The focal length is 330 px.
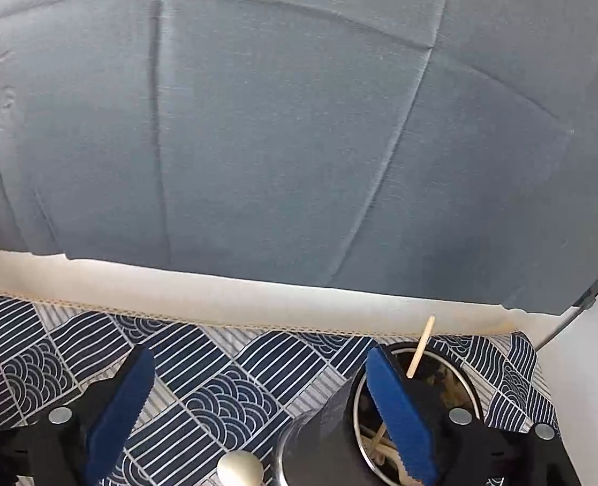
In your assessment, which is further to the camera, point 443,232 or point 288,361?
point 443,232

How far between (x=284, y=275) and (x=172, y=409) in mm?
207

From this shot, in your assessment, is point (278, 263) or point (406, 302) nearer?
point (278, 263)

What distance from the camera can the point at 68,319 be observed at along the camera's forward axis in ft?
0.96

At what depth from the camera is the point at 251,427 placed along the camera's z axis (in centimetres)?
27.6

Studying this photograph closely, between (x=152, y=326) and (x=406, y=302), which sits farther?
(x=406, y=302)

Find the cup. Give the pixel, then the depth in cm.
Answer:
[329,460], 17.4 cm

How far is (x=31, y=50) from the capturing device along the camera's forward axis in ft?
0.58

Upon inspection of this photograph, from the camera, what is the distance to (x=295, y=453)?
0.22 meters

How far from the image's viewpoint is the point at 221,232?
346 millimetres

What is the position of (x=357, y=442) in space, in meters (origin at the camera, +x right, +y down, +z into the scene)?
(0.035, 0.109, 0.156)

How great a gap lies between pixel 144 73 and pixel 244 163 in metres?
0.12

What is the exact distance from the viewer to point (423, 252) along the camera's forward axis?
1.312 ft

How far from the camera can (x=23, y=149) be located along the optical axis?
0.24 m

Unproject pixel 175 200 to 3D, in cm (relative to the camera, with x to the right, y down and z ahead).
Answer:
(-12.3, -4.4, 31.1)

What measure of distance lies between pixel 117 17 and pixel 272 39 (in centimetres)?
12.5

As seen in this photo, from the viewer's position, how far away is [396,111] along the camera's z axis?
0.27 m

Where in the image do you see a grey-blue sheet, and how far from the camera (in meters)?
(260,102), 0.254 meters

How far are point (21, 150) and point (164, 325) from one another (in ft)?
0.82
